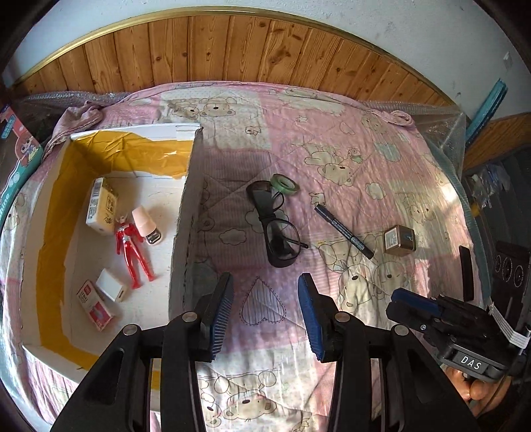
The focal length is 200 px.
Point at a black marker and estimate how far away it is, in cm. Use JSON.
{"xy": [343, 230], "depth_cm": 32.7}
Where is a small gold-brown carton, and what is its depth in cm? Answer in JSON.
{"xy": [399, 239], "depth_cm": 30.9}
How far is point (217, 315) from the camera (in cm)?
8.1
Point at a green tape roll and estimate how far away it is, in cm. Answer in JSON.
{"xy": [285, 183], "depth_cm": 33.6}
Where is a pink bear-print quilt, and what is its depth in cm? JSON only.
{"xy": [332, 140], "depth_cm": 43.3}
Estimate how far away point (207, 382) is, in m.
0.208
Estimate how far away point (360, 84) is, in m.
0.465
